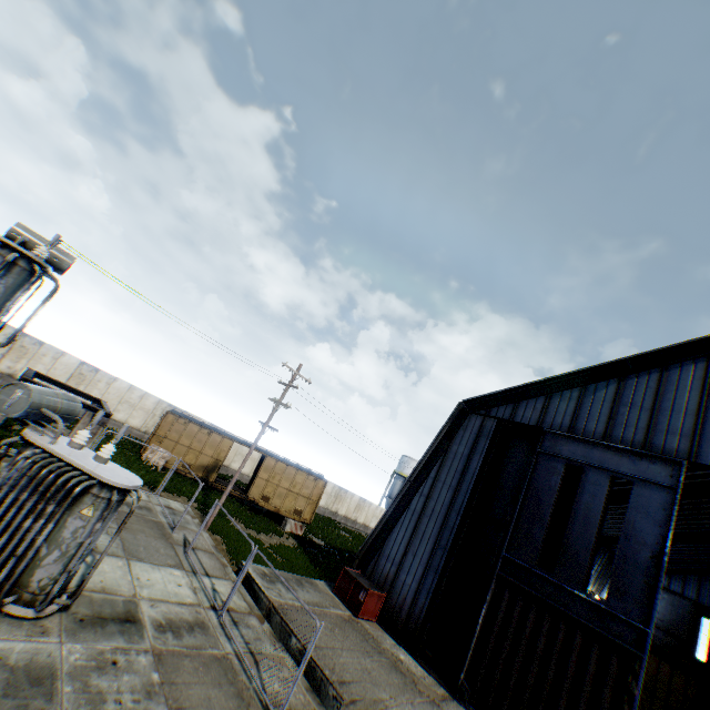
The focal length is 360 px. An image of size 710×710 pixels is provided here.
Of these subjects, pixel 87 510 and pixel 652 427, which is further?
pixel 652 427

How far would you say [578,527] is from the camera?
1302cm

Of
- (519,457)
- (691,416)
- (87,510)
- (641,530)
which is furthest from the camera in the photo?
(519,457)

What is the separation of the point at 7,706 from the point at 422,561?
46.2 feet

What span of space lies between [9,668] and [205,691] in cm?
375

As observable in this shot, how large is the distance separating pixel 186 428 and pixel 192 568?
13.9 metres

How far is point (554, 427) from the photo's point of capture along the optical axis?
15.6 m

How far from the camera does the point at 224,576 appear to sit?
13.6 meters

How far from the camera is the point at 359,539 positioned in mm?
38094

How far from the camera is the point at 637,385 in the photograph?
1444 centimetres

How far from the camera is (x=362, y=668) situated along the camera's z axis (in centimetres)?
1115

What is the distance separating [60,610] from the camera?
7898 mm

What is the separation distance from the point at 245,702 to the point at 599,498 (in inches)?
505

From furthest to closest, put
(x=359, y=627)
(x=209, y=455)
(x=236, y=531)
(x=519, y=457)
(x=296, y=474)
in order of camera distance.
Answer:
(x=296, y=474) > (x=209, y=455) > (x=236, y=531) > (x=519, y=457) > (x=359, y=627)

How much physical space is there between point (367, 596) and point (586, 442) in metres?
11.2

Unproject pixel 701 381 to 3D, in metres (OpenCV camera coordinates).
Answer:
(12.87, 0.97, 13.18)

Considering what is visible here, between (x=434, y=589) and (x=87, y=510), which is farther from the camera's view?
(x=434, y=589)

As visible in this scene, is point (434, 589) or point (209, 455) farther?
point (209, 455)

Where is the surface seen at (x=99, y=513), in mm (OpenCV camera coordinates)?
(-5723, 3538, 7945)

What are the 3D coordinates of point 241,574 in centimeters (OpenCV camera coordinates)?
(-353, 679, 1101)

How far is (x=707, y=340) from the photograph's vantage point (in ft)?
44.6

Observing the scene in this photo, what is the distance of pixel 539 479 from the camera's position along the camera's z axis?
14.7 meters

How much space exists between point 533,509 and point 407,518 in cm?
601
